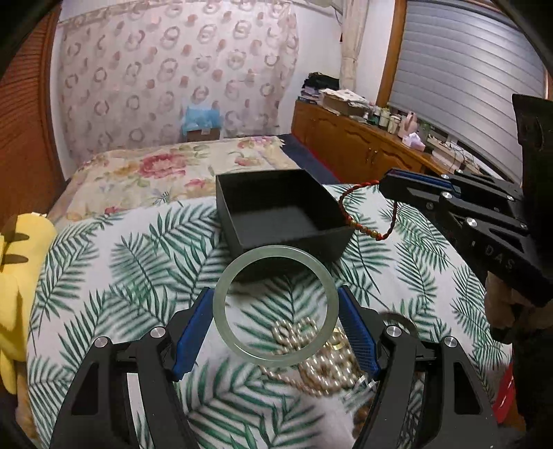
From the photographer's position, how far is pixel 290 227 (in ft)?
0.923

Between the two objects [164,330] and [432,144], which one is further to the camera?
[432,144]

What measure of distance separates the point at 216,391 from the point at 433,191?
0.214m

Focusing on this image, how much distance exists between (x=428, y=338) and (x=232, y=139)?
1382 mm

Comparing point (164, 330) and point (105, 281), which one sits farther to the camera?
point (105, 281)

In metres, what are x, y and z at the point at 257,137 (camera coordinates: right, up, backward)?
(-0.127, 0.663, -1.343)

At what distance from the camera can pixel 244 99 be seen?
67.84 inches

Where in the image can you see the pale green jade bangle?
(275, 306)

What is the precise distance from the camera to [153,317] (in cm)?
16.4

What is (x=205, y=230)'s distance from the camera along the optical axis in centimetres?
25.6

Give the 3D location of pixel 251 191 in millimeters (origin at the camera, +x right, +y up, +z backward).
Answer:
(-33, 58, -278)

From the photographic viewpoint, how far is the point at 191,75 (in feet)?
4.493

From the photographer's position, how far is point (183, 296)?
7.36 inches

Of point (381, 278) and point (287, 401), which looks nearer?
point (287, 401)

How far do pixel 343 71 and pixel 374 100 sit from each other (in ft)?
1.469

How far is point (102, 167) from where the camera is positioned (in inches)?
32.26

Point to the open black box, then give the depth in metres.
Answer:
[280,214], 0.298 metres

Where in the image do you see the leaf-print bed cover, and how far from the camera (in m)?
(104, 263), 0.191 m

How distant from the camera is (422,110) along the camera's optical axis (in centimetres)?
121.9

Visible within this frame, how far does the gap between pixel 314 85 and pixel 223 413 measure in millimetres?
2318
